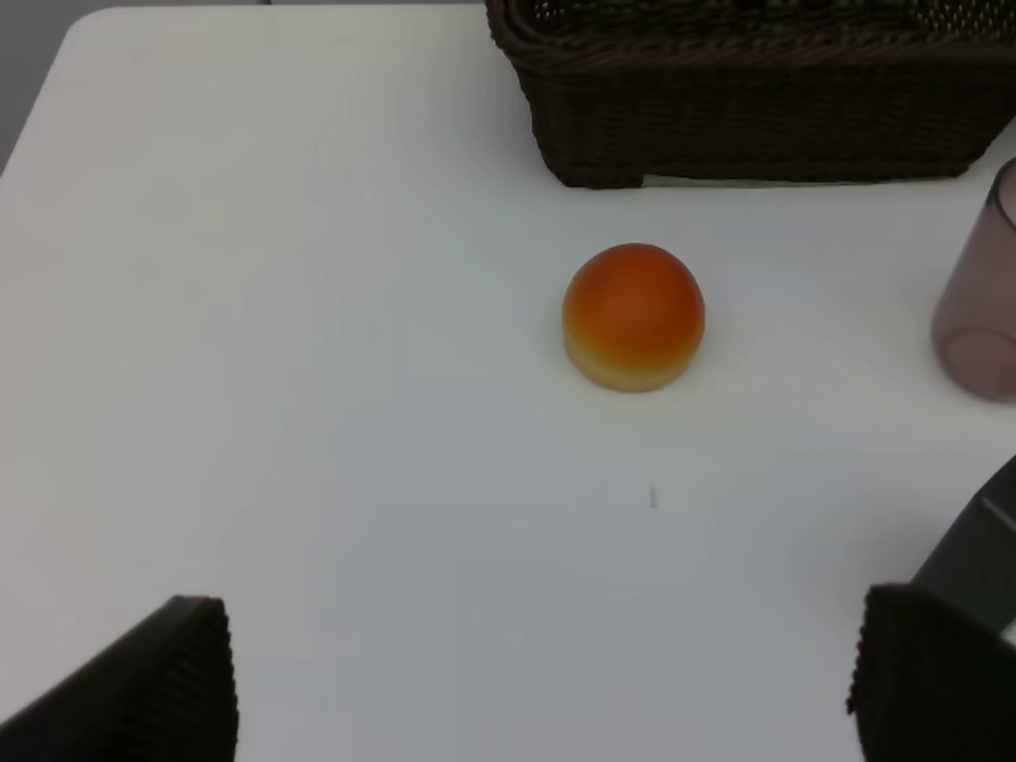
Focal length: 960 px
Input: From this vantage point, how far off is the red-orange peach-like fruit, in inches? Use a full sentence.
Output: The estimated depth of the red-orange peach-like fruit from the camera is 17 in.
Input: Is the red-orange peach-like fruit small enough across to fit a 3 in opening?
Output: yes
